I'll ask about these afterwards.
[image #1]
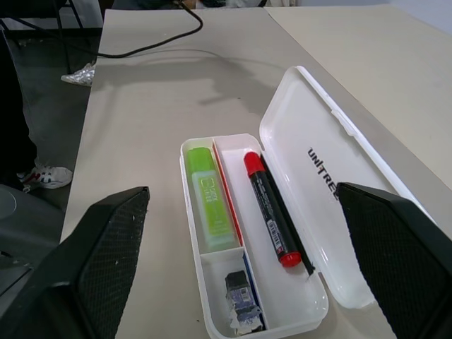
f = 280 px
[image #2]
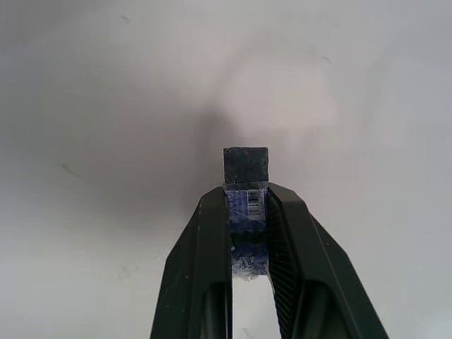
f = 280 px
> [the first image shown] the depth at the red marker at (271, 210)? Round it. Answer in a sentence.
The camera is separated from the red marker at (271, 210) by 23 centimeters.
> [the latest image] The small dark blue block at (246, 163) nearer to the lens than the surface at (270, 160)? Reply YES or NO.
YES
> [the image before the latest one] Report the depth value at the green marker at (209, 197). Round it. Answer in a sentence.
The image puts the green marker at (209, 197) at a depth of 25 centimeters.
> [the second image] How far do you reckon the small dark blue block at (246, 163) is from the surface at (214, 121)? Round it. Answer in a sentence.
The distance separating the small dark blue block at (246, 163) and the surface at (214, 121) is roughly 3 centimeters.
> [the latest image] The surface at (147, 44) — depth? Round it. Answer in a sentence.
The range from the camera to the surface at (147, 44) is 10 centimeters.
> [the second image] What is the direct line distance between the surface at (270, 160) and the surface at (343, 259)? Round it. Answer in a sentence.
The direct distance between the surface at (270, 160) and the surface at (343, 259) works out to 6 centimeters.
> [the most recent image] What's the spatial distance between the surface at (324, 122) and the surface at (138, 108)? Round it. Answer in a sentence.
A string stretched from the surface at (324, 122) to the surface at (138, 108) would measure 8 centimeters.
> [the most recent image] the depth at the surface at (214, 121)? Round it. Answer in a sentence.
Seen from the camera, the surface at (214, 121) lies at a depth of 11 centimeters.
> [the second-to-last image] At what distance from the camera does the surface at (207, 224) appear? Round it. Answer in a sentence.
Judging by eye, the surface at (207, 224) is 23 centimeters from the camera.
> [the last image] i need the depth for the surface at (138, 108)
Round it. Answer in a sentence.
Judging by eye, the surface at (138, 108) is 11 centimeters from the camera.
